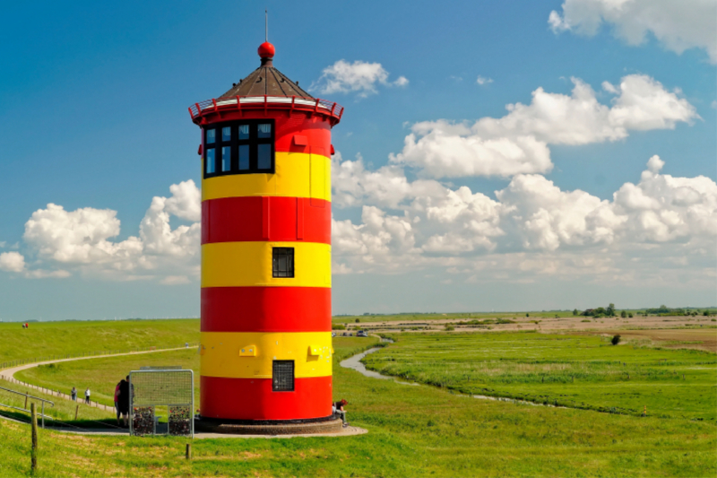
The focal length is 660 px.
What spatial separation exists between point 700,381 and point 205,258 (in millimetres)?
50730

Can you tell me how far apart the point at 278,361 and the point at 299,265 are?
12.4 ft

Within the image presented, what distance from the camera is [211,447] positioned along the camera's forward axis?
21.7 m

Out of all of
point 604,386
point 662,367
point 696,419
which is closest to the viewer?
point 696,419

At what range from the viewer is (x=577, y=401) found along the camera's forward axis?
50312 mm

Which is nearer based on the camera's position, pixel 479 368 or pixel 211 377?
pixel 211 377

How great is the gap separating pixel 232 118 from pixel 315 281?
282 inches

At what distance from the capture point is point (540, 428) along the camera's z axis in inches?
1478

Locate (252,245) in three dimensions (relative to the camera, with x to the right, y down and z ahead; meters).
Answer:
(-4.10, 0.24, 25.59)

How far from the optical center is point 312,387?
25.8 meters

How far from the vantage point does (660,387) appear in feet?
183

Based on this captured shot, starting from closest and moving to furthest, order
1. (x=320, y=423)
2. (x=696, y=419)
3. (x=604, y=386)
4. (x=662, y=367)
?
(x=320, y=423)
(x=696, y=419)
(x=604, y=386)
(x=662, y=367)

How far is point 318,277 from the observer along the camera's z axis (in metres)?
26.6

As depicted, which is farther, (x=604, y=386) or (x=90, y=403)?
(x=604, y=386)

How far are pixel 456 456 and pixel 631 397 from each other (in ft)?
94.1

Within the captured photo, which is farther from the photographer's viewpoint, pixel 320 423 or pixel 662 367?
pixel 662 367

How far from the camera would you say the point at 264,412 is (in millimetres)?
25078

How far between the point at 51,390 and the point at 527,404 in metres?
34.5

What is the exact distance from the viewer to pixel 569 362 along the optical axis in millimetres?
79062

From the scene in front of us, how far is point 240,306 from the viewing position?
2550 cm

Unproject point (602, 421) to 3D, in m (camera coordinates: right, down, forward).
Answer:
(14.71, 10.96, 39.97)

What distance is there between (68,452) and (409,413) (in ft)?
85.8

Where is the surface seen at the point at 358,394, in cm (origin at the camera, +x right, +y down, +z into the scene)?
(4, 1266, 5419)
